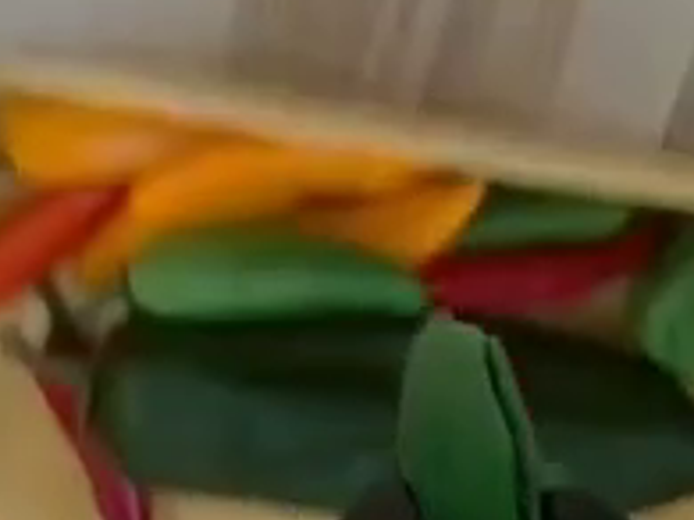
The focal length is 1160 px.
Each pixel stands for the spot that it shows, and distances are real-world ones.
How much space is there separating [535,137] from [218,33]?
0.209 feet

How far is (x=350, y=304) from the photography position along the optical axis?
214 millimetres

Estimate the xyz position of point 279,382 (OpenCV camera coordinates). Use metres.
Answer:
(-0.012, 0.023, 0.212)

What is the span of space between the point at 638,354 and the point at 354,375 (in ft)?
0.188

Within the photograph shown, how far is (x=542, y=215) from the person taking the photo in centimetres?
21.7

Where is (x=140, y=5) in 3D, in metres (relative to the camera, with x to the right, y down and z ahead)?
(-0.038, -0.047, 0.220)

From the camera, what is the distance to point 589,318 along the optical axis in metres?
0.229

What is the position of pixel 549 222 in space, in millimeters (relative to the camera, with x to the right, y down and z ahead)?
(38, -7, 218)

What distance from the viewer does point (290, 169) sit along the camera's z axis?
20.3cm

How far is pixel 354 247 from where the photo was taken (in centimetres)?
21.1

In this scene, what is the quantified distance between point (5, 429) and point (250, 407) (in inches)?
2.72

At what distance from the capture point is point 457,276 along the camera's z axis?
21.8cm

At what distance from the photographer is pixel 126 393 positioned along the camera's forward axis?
0.212m

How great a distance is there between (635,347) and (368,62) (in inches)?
2.99

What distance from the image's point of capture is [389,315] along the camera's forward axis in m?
0.217

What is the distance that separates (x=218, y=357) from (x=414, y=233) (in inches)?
1.67

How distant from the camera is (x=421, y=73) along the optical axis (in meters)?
0.223

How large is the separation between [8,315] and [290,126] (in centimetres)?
9.4
